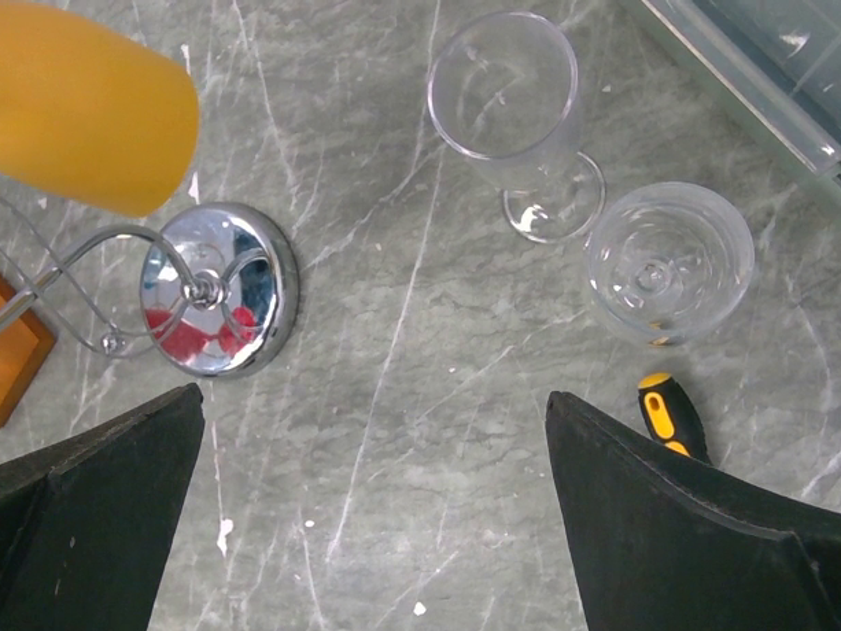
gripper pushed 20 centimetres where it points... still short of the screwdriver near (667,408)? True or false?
false

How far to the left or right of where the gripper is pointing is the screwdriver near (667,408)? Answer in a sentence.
The horizontal offset in the image from the tool tip to the screwdriver near (667,408) is 17.2 centimetres right.

